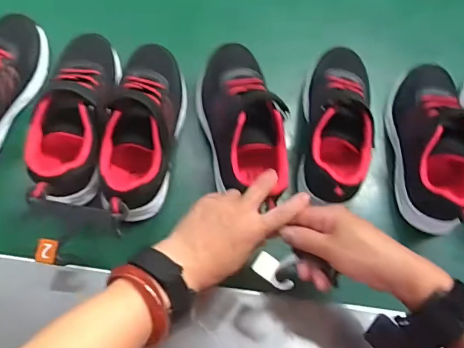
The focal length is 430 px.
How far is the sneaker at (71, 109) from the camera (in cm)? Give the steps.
Edges: (87, 33), (54, 202)
Actual span across the line of sight ≈ 20.5 cm
Span in pixels = √((87 − 54)² + (202 − 33)²) = 172 px
Depth = focal length × actual span / span in pixels = 430 × 20.5 / 172 = 51.2 cm
